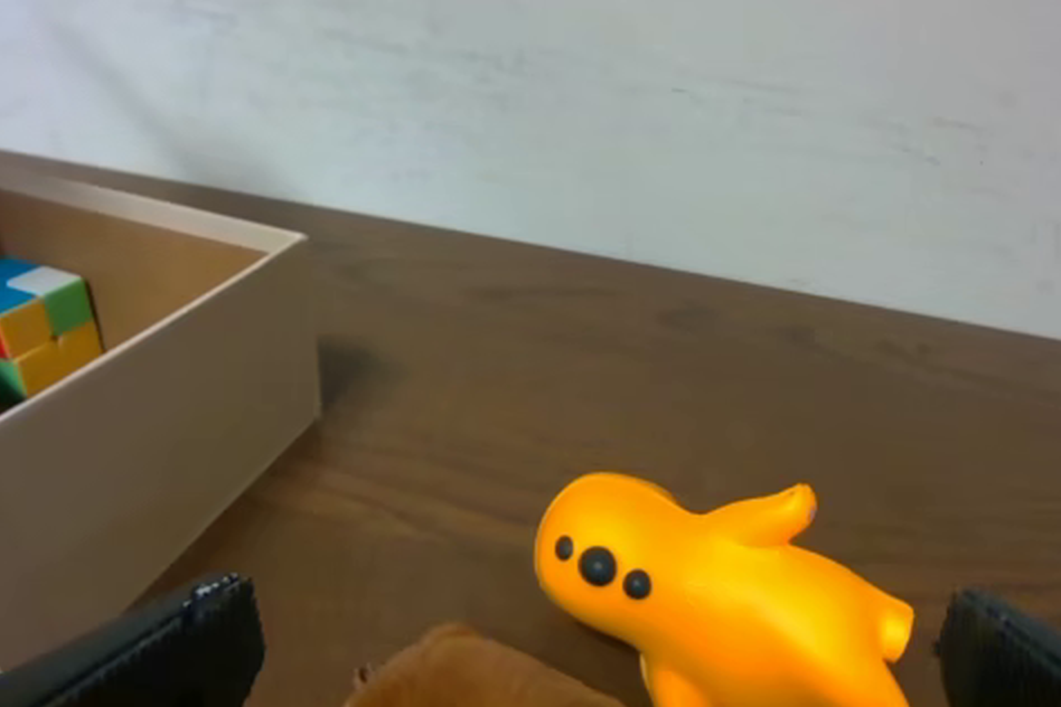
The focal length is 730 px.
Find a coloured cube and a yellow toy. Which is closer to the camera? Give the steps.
Coloured cube: pixel (5, 312), depth ≈ 34.0 cm
Yellow toy: pixel (762, 629), depth ≈ 23.6 cm
Compare the depths: 23.6 < 34.0
Closer to the camera: yellow toy
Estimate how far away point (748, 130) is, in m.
0.55
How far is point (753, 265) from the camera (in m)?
0.61
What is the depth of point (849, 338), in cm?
55.4
